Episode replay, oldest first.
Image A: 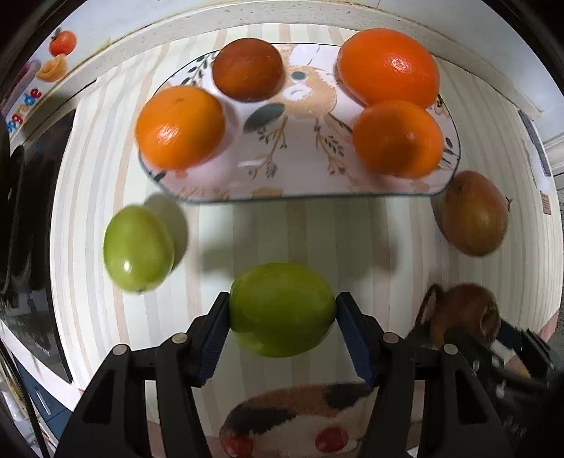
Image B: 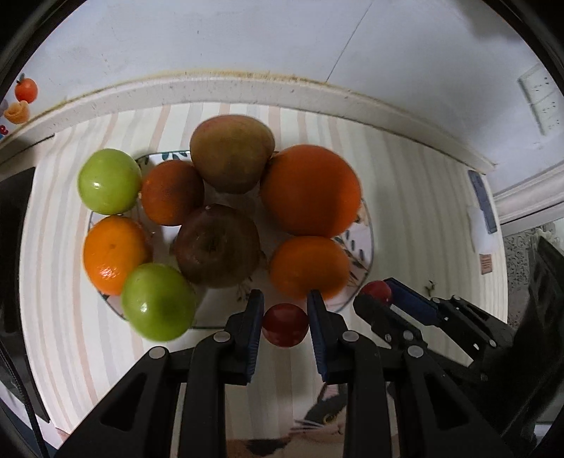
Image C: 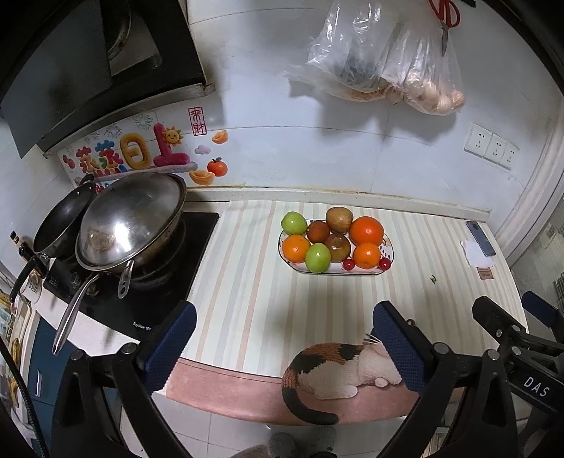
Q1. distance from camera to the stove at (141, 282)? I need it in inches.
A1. ~17.1 inches

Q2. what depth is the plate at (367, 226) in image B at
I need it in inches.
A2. ~8.0 inches

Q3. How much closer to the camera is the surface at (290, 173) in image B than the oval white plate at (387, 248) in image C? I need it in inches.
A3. 13.1 inches

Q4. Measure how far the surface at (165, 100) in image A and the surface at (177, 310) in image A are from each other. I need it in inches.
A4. ~5.9 inches

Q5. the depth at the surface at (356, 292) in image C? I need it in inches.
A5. ~17.1 inches

